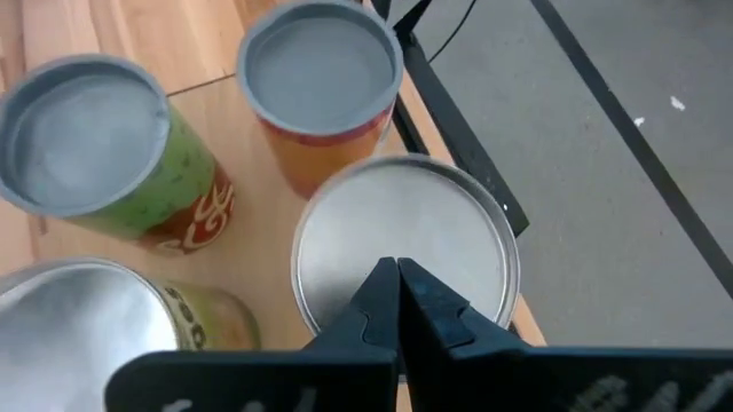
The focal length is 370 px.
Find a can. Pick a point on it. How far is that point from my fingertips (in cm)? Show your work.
Where the fingertips would meet: pixel (400, 271), depth ≈ 10.9 cm
Can: pixel (318, 62), depth ≈ 15.8 cm
Forward = object depth − fingertip depth = 15.8 − 10.9 = 4.9 cm
Right of the fingertips ≈ -3.0 cm
Down from the fingertips ≈ -8.0 cm
Total distance = √(forward² + right² + down²) = √(4.9² + (-3.0)² + (-8.0)²) = 9.8 cm
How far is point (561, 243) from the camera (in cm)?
117.5
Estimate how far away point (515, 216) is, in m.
0.660
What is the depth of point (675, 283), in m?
1.154
